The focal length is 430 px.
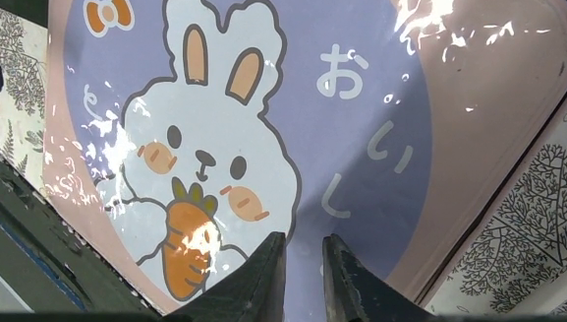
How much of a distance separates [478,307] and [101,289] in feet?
0.886

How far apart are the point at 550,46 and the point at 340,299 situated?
0.264ft

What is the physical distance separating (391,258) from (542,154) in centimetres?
8.0

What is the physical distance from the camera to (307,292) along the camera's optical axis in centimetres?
15.7

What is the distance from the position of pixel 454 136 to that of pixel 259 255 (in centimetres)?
6.5

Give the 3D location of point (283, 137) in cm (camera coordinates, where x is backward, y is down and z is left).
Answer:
(-14.8, -0.8, 0.0)

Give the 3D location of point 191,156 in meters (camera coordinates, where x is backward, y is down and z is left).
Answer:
(-0.172, -0.002, 0.037)

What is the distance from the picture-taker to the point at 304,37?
13.5 centimetres

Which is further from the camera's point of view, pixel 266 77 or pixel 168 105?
pixel 168 105

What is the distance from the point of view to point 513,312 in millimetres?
181

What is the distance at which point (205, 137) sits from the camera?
166mm

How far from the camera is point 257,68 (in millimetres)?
147

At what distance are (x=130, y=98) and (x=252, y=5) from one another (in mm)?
70

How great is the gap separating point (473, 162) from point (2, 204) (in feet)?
1.252

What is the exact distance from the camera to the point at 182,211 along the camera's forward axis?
182 mm

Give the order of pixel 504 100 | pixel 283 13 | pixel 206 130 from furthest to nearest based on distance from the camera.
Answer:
pixel 206 130, pixel 283 13, pixel 504 100

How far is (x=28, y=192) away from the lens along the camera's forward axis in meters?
0.340

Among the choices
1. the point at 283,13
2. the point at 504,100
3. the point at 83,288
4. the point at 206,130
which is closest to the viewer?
the point at 504,100

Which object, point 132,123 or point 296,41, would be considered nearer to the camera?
point 296,41

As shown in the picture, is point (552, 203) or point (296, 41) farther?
point (552, 203)

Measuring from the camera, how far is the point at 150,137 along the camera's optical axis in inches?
7.09

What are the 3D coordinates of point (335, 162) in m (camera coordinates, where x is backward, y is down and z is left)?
(-0.140, 0.001, -0.017)

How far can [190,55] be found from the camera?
0.159 meters
